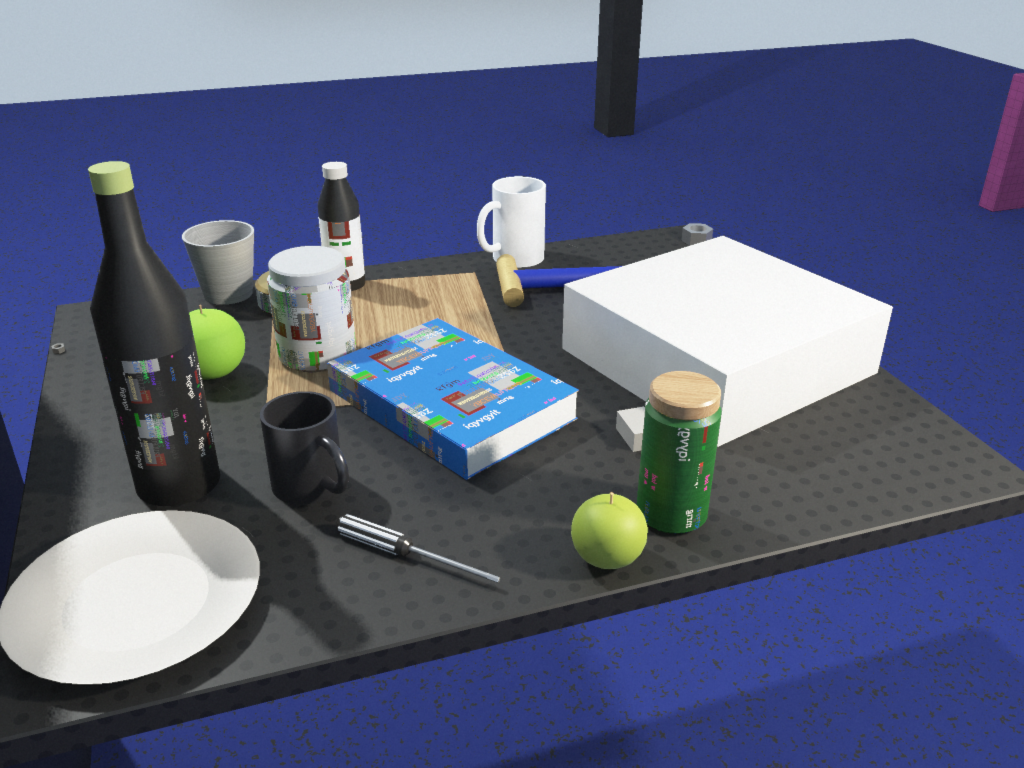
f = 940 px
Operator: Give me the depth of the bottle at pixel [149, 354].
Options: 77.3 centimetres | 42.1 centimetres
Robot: 77.3 centimetres
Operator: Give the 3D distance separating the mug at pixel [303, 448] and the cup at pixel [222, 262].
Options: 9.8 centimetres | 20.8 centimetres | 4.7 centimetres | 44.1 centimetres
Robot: 44.1 centimetres
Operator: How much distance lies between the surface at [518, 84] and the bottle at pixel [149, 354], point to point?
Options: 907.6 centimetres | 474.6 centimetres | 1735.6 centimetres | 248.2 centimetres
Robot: 474.6 centimetres
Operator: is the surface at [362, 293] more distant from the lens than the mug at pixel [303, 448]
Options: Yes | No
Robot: Yes
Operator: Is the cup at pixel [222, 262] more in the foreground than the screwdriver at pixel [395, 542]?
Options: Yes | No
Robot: No
